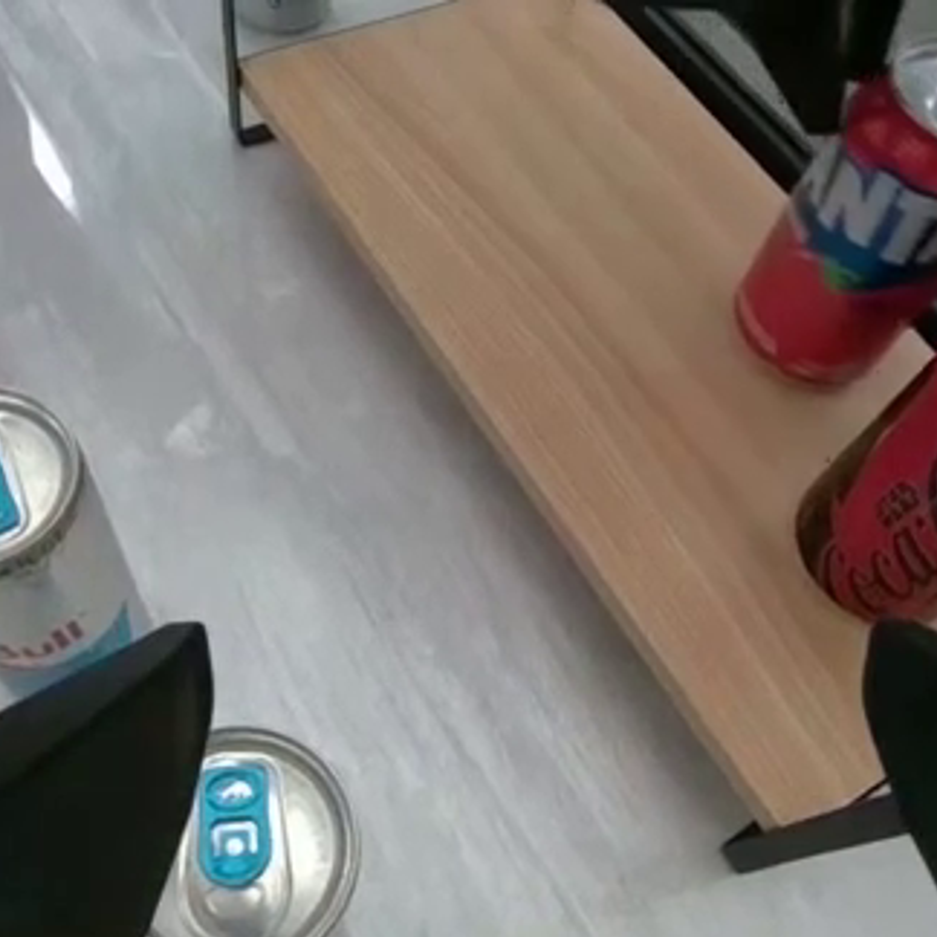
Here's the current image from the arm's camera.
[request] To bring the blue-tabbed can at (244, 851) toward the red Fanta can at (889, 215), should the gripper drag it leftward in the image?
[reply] No
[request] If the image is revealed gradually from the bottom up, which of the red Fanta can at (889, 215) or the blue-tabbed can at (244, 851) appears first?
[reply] The blue-tabbed can
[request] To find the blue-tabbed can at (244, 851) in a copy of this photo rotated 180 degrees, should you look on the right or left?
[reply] Right
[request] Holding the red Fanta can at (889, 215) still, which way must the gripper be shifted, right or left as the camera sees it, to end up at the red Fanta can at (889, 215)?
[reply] Right
